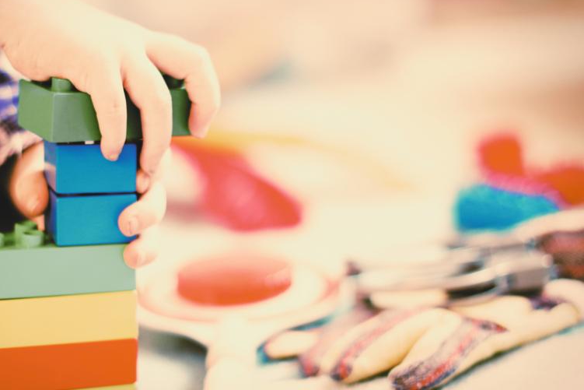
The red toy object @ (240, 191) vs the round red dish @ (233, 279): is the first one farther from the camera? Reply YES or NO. YES.
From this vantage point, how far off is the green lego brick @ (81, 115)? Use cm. Approximately 46cm.
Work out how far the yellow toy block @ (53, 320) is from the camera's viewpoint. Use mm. Approximately 475mm.
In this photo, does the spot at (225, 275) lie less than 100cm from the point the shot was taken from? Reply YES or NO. YES.
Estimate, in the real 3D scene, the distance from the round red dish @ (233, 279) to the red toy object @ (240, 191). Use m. Approximately 0.18m.
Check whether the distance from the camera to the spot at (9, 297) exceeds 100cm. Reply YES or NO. NO.
